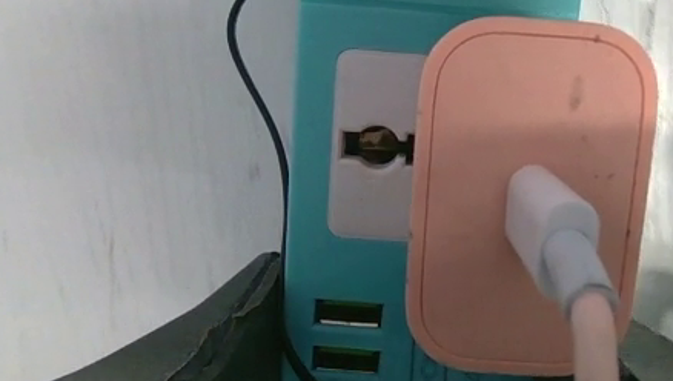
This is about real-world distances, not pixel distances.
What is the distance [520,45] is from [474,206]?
0.082ft

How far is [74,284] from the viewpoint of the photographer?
0.196 meters

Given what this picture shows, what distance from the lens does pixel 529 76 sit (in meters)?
0.096

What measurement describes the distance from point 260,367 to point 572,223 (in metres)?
0.057

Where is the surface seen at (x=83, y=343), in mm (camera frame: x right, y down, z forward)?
(-71, 43, 200)

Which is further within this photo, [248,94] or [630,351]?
[248,94]

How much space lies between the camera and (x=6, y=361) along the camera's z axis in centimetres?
20.5

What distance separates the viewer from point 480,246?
101mm

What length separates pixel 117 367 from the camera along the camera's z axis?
0.288 feet

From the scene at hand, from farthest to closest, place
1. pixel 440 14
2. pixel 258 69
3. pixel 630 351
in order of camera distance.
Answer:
pixel 258 69
pixel 440 14
pixel 630 351

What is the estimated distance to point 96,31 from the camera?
0.181 metres

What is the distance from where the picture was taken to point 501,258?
101mm

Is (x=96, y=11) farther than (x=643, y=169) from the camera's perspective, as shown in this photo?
Yes

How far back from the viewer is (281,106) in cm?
17.6

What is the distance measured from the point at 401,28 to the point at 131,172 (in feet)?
0.329

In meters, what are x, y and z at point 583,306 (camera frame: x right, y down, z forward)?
(0.029, 0.014, 0.077)
